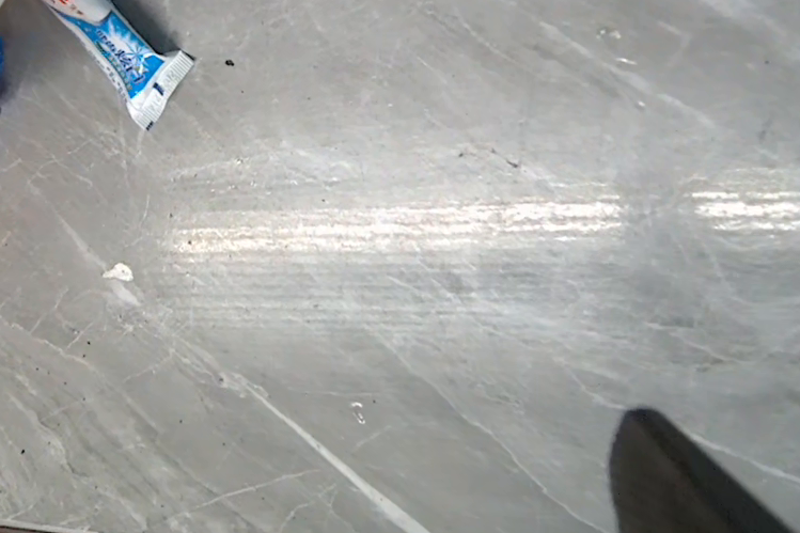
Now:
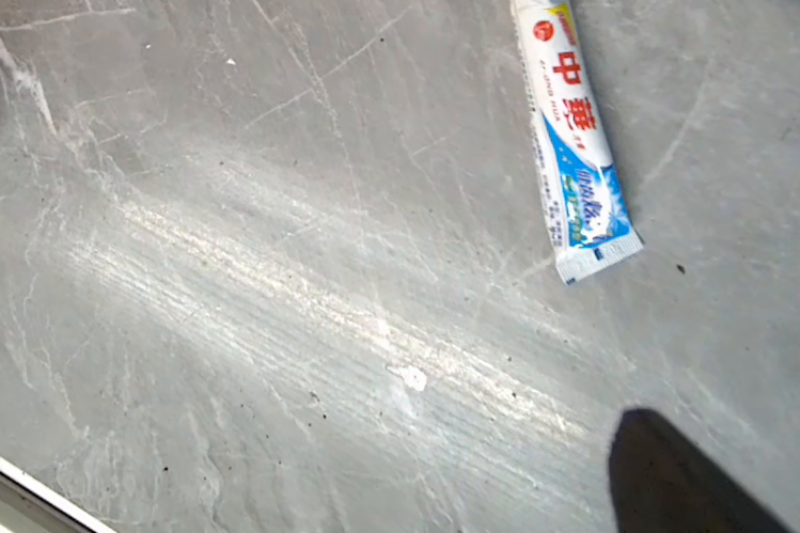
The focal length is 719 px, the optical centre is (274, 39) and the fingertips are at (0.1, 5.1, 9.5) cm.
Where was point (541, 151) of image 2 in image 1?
[75, 33]
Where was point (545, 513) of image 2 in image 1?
[264, 327]
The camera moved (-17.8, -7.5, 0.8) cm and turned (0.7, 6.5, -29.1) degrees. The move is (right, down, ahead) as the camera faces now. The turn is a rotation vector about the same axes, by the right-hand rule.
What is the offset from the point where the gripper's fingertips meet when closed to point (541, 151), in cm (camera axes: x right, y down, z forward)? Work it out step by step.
Same point in image 1: (75, 33)
Lens distortion: small
With the camera's turn undone = (75, 33) rotated by (-0.7, -6.5, 29.1) degrees = (15, -79)
Disparity in x = 15 − 541 = -526 px
Pixels from centre = 15 − 274 = -259 px
Depth = (focal length × move right − pixels from centre × move ahead) ÷ disparity = (719 × (-17.8) − (-259) × 0.8) ÷ (-526) = (-12798.2 − (-207.2)) ÷ (-526) = -12591 ÷ (-526) = 23.9 cm
Right of the camera ≈ 8.9 cm
Down from the camera ≈ 3.5 cm
From the fingertips = (right, down, depth) − fingertips = (8.9, 3.5, 23.9) − (0.1, 5.1, 9.5) = (8.8, -1.6, 14.4) cm
If I closed now, would that point be between the fingertips? no
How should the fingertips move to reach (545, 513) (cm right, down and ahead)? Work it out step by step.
Same point in image 1: (264, 327)
Lens distortion: small
With the camera's turn undone = (264, 327) rotated by (-0.7, -6.5, 29.1) degrees = (40, 280)
Disparity in x = 40 − 545 = -505 px
Pixels from centre = 40 − 274 = -234 px
Depth = (focal length × move right − pixels from centre × move ahead) ÷ disparity = (719 × (-17.8) − (-234) × 0.8) ÷ (-505) = (-12798.2 − (-187.2)) ÷ (-505) = -12611 ÷ (-505) = 25.0 cm
Right of the camera ≈ 9.4 cm
Down from the camera ≈ 15.4 cm
From the fingertips = (right, down, depth) − fingertips = (9.4, 15.4, 25.0) − (0.1, 5.1, 9.5) = (9.3, 10.3, 15.5) cm
If I closed now, would that point be between the fingertips? no
